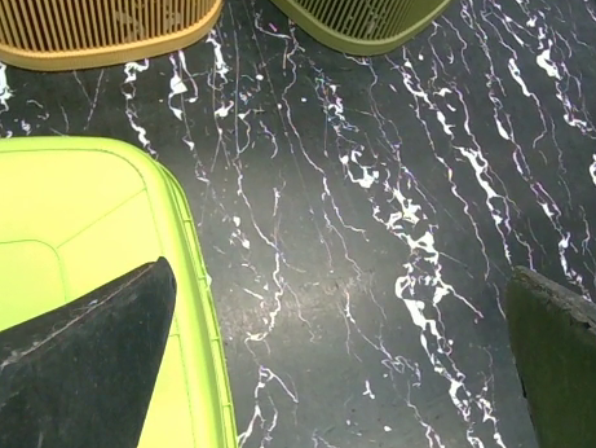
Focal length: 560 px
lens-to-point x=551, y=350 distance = 11.5 cm
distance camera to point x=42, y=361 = 8.7 cm
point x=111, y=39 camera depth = 50.2 cm
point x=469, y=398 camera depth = 49.4 cm
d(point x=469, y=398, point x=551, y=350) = 41.2 cm
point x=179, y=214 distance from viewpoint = 43.2 cm
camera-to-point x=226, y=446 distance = 38.8 cm
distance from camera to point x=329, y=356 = 47.9 cm
